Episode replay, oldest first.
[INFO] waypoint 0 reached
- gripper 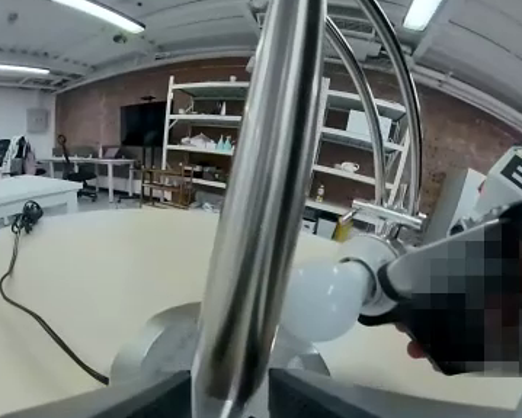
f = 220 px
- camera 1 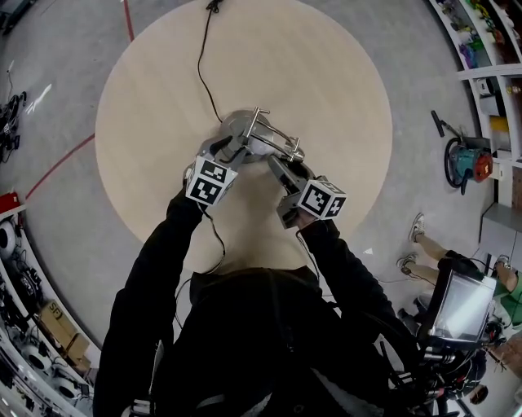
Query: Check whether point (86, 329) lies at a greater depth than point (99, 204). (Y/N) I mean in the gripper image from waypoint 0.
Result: N
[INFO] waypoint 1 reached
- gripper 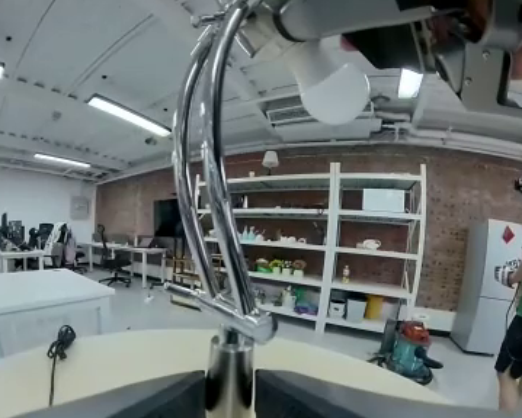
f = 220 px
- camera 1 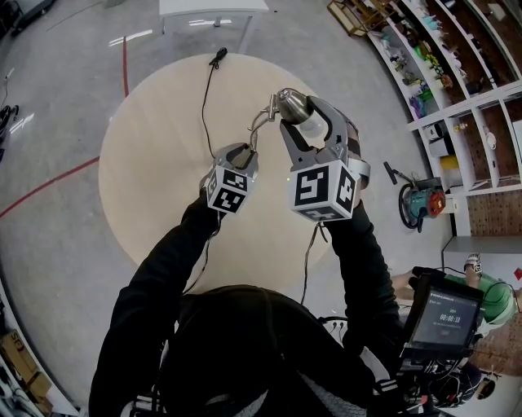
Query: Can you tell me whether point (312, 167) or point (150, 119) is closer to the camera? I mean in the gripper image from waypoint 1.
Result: Point (150, 119)
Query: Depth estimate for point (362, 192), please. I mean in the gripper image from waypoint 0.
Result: 3.10 m
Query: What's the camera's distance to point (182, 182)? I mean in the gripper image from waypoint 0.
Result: 3.21 m
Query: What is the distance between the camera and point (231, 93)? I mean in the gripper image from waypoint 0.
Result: 3.11 m
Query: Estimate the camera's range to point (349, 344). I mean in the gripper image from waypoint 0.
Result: 0.20 m
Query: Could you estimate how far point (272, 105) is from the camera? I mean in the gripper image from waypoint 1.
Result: 2.96 m
